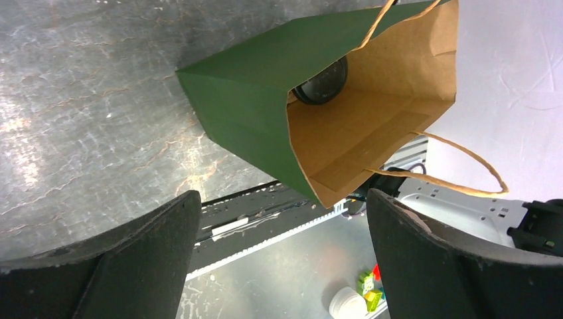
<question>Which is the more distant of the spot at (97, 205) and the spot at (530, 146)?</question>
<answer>spot at (530, 146)</answer>
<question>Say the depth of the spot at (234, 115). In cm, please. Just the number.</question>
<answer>28.7</answer>
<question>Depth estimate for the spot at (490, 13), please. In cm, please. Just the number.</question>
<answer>63.7</answer>
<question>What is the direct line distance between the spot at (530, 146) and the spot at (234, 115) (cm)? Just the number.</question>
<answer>69.6</answer>
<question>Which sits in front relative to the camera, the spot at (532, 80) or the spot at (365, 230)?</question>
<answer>spot at (532, 80)</answer>
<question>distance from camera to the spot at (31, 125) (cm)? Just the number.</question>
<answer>32.4</answer>
